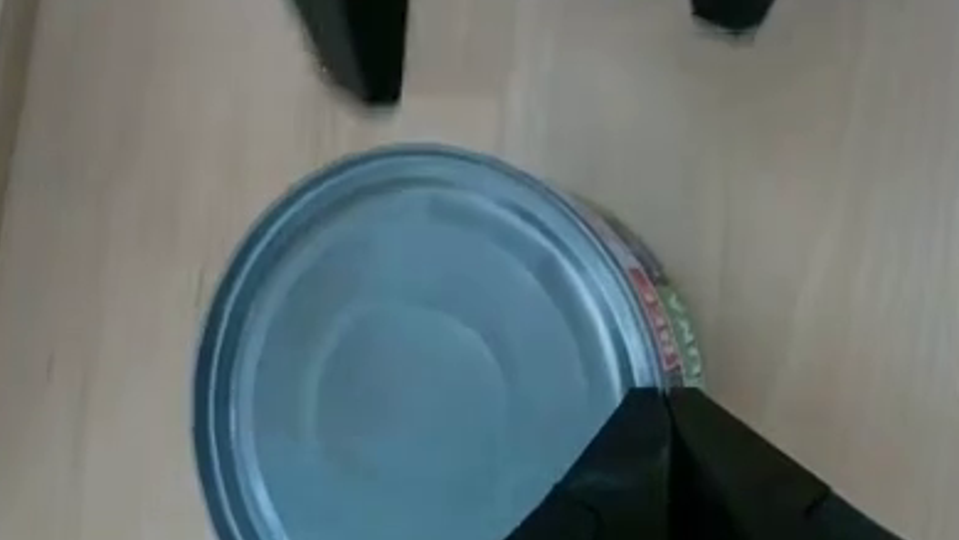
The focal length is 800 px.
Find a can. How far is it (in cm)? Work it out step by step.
Position in the image: (447, 311)
Edges: (210, 513), (593, 207)
Size in pixels = sqrt((593 - 210)^2 + (513 - 207)^2) = 490 px
Physical size: about 7.9 cm
Distance = focal length * physical size / size in pixels = 800 * 7.9 / 490 = 12.9 cm
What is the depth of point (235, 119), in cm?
17.9
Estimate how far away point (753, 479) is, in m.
0.08
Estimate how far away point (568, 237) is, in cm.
11.6
